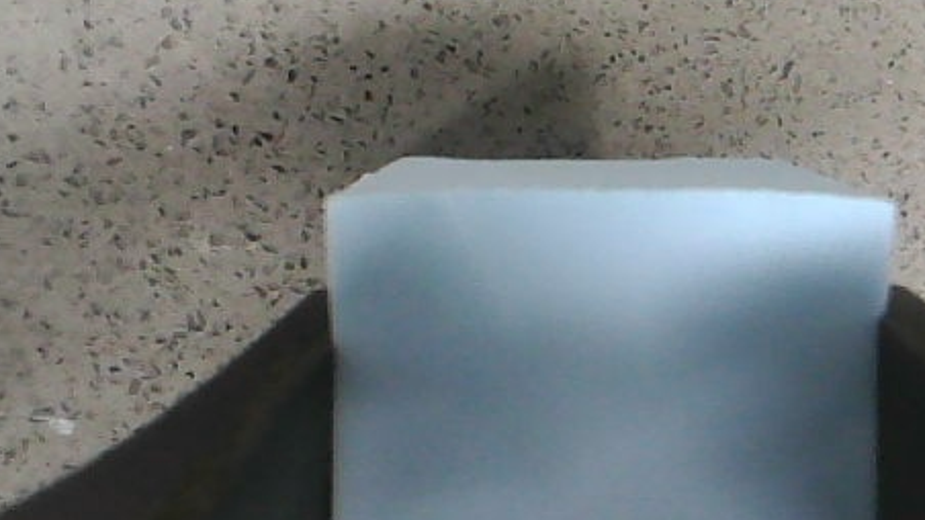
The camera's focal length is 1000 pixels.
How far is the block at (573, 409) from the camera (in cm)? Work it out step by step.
Physical size ≈ 5.5 cm
Edge pixels: (336, 409), (874, 409)
Size in pixels = 874 − 336 = 538 px
Distance from the camera = focal length × physical size / size in pixels = 1000 × 5.5 / 538 = 10.2 cm
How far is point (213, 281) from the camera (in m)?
0.212
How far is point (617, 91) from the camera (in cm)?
24.1
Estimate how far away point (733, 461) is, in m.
0.104
